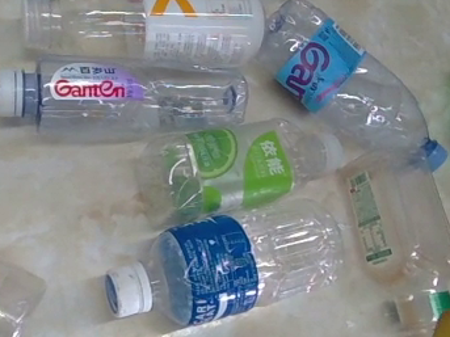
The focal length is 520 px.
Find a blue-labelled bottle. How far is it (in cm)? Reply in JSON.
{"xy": [222, 265], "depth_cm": 31.7}
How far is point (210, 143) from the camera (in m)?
0.355
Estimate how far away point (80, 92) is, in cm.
34.1
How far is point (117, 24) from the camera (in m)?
0.379
